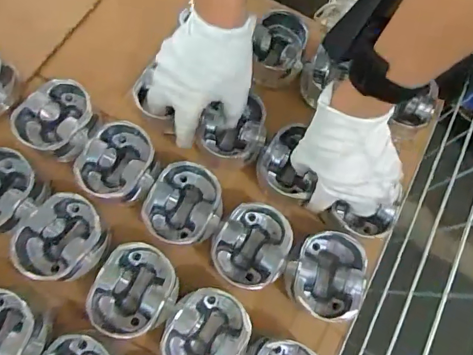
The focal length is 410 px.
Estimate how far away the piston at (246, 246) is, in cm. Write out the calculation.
Edges: (250, 202), (251, 290)
True size ~ 9.3 cm
Size in the image = sqrt((251 - 250)**2 + (290 - 202)**2) = 88 px
Depth = focal length * true size / size in the image = 410 * 9.3 / 88 = 43.3 cm
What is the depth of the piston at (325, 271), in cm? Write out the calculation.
Edges: (326, 230), (326, 321)
True size ~ 9.6 cm
Size in the image = 321 - 230 = 91 px
Depth = focal length * true size / size in the image = 410 * 9.6 / 91 = 43.3 cm
